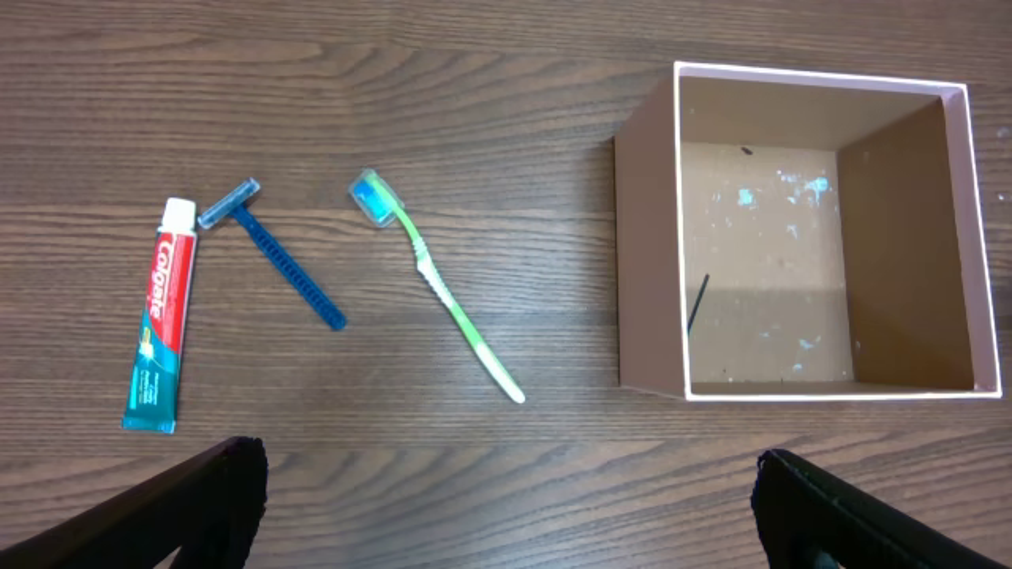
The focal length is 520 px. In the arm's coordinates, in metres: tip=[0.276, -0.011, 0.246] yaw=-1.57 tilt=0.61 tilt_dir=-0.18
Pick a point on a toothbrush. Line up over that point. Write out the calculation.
Toothbrush: pixel (370, 190)
Going straight down, the gripper lands at: (455, 388)
Gap right in the image ≈ -0.061 m
Gap up in the image ≈ 0.130 m
Image right, in the arm's axes = (cos(yaw), sin(yaw)) = (cos(-1.57), sin(-1.57)) = (0.001, -1.000)
Image up, in the arm's axes = (-sin(yaw), cos(yaw)) = (1.000, 0.001)
Move = gap right · image right + gap up · image up = -0.061 · (0.001, -1.000) + 0.130 · (1.000, 0.001) = (0.130, 0.061) m
New position = tip + move = (0.276, -0.011) + (0.130, 0.061) = (0.406, 0.050) m
Distance to move = √(0.130² + 0.061²) = 0.144 m
Already lined up (within 0.02 m)? 0.144 ≥ 0.02, so no
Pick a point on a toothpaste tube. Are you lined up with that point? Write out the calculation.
Toothpaste tube: pixel (149, 416)
Going straight down, the gripper lands at: (455, 388)
Gap right in the image ≈ -0.187 m
Gap up in the image ≈ -0.019 m
Image right, in the arm's axes = (cos(yaw), sin(yaw)) = (cos(-1.57), sin(-1.57)) = (0.001, -1.000)
Image up, in the arm's axes = (-sin(yaw), cos(yaw)) = (1.000, 0.001)
Move = gap right · image right + gap up · image up = -0.187 · (0.001, -1.000) + (-0.019) · (1.000, 0.001) = (-0.019, 0.187) m
New position = tip + move = (0.276, -0.011) + (-0.019, 0.187) = (0.257, 0.176) m
Distance to move = √((-0.019)² + 0.187²) = 0.188 m
Lined up (within 0.02 m)? 0.188 ≥ 0.02, so no
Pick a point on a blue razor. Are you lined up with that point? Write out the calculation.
Blue razor: pixel (230, 206)
Going straight down, the gripper lands at: (455, 388)
Gap right in the image ≈ -0.149 m
Gap up in the image ≈ 0.114 m
Image right, in the arm's axes = (cos(yaw), sin(yaw)) = (cos(-1.57), sin(-1.57)) = (0.001, -1.000)
Image up, in the arm's axes = (-sin(yaw), cos(yaw)) = (1.000, 0.001)
Move = gap right · image right + gap up · image up = -0.149 · (0.001, -1.000) + 0.114 · (1.000, 0.001) = (0.114, 0.149) m
New position = tip + move = (0.276, -0.011) + (0.114, 0.149) = (0.390, 0.138) m
Distance to move = √(0.114² + 0.149²) = 0.188 m
Lined up (within 0.02 m)? 0.188 ≥ 0.02, so no
